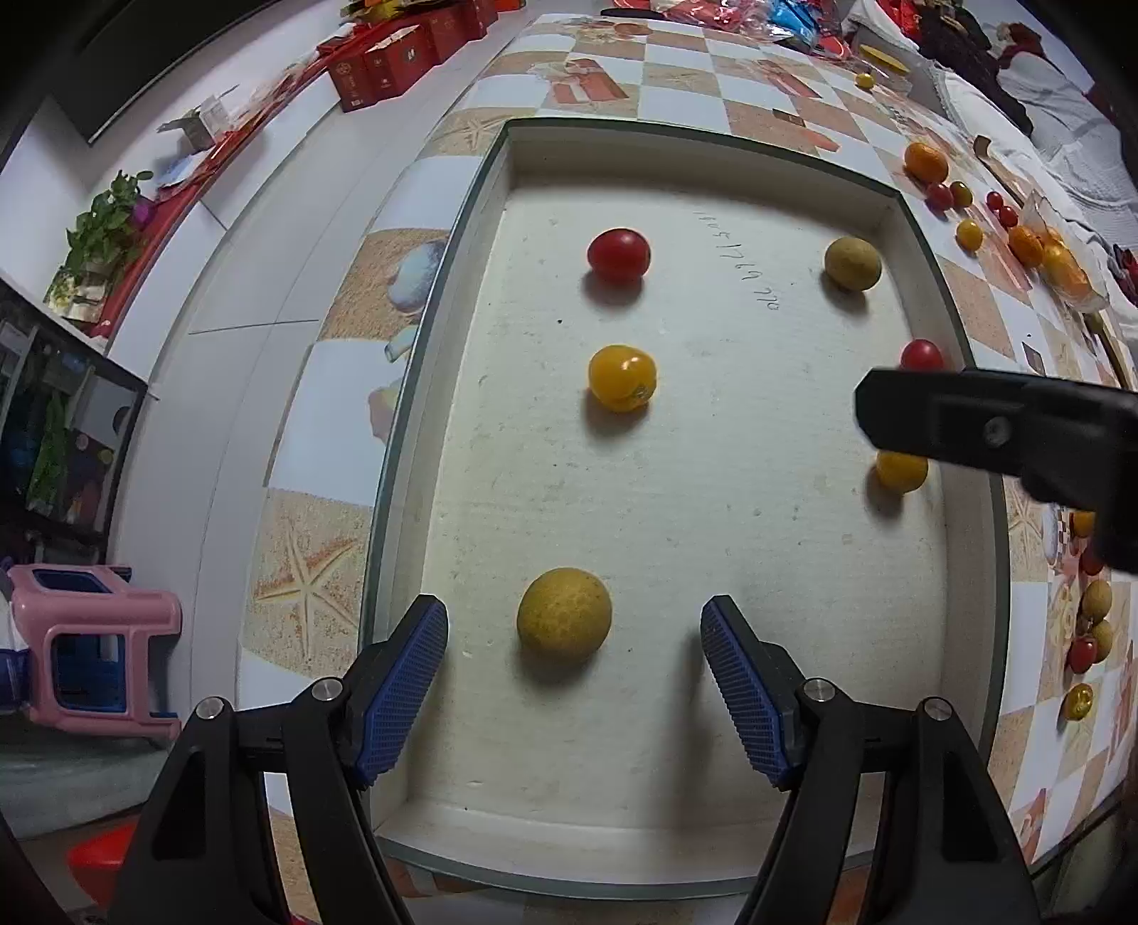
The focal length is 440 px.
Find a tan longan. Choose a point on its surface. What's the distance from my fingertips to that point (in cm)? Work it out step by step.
Where the fingertips would meet: pixel (572, 600), depth ≈ 13.1 cm
Tan longan: pixel (565, 611), depth ≈ 10.8 cm
Forward = object depth − fingertip depth = 10.8 − 13.1 = -2.3 cm
Right of the fingertips ≈ -0.2 cm
Down from the fingertips ≈ -0.3 cm
Distance = √(forward² + right² + down²) = √((-2.3)² + (-0.2)² + (-0.3)²) = 2.3 cm
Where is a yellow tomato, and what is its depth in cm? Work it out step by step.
Pixel: (622, 378)
Edges: (587, 379), (657, 379)
Span in the image = 657 − 587 = 70 px
Physical span ≈ 2.2 cm
Distance from the camera = focal length × physical span ÷ span in the image = 440 × 2.2 ÷ 70 = 13.8 cm
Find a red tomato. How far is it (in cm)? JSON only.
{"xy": [619, 255], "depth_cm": 14.5}
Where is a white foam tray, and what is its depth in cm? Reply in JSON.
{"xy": [455, 299], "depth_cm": 14.2}
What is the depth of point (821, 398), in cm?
14.6
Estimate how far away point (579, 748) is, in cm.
12.1
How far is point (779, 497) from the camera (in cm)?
13.7
